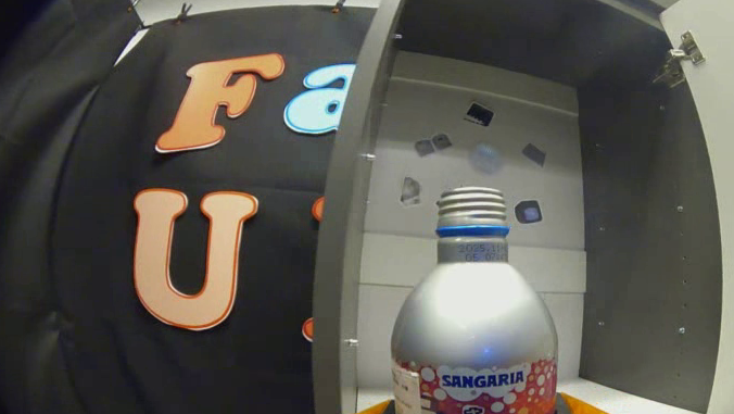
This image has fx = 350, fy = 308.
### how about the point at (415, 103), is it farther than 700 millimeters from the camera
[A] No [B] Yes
A

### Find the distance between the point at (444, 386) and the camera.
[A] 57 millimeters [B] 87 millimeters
B

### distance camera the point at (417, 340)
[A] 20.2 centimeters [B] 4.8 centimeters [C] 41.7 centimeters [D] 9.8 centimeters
D

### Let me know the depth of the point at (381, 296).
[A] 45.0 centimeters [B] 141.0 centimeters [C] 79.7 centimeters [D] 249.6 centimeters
A

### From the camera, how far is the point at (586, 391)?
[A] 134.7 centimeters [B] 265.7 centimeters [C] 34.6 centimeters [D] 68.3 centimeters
C

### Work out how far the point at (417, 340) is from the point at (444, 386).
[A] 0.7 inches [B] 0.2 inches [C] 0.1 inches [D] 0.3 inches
A

